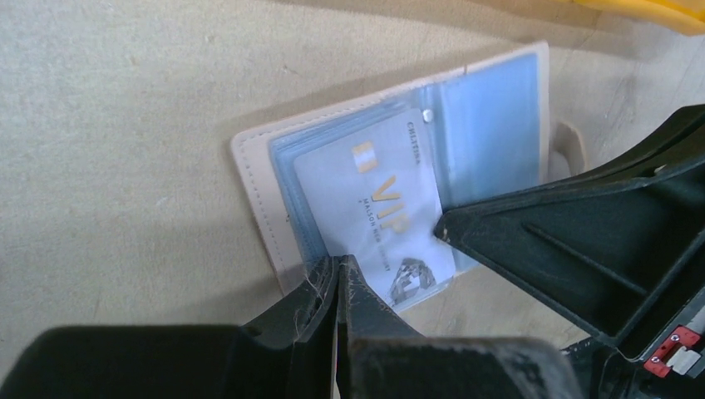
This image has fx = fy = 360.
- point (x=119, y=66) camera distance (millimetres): 106
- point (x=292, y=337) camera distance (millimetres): 68
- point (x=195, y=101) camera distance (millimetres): 118
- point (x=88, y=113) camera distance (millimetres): 105
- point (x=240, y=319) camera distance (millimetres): 145
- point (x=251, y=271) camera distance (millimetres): 142
